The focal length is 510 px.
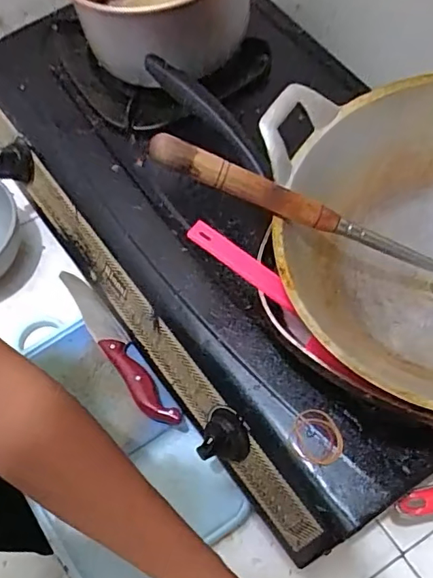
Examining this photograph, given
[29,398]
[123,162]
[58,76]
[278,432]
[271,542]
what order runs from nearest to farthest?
[29,398], [278,432], [271,542], [123,162], [58,76]

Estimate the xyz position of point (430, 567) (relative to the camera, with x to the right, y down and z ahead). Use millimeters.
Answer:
(218, 281, 467)

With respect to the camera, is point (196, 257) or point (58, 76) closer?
point (196, 257)

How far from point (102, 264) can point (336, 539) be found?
1.220 feet

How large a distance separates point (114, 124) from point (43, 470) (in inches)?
16.50

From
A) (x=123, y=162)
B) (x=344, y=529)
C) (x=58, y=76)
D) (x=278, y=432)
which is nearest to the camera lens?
(x=344, y=529)

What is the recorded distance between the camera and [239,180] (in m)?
0.402

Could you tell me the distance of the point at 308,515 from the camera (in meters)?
0.419

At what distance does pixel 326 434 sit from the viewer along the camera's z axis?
17.03 inches

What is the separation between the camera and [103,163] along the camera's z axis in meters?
0.607

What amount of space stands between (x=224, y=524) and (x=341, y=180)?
0.349 m

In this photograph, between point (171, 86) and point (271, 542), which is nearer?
point (271, 542)

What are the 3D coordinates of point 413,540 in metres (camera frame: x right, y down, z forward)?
(0.204, 0.258, 0.482)

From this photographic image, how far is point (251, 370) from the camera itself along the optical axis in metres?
0.467

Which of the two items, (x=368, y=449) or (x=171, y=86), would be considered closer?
(x=368, y=449)

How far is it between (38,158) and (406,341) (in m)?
0.463

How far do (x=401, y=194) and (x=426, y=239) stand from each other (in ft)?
0.151

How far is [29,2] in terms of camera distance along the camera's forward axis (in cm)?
74.0

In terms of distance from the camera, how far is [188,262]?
532 mm

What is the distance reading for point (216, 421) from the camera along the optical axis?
471 mm

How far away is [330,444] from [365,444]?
29 mm

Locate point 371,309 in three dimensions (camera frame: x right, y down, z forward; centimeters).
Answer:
(13.3, 2.1, 44.3)

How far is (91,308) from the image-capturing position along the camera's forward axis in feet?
1.998
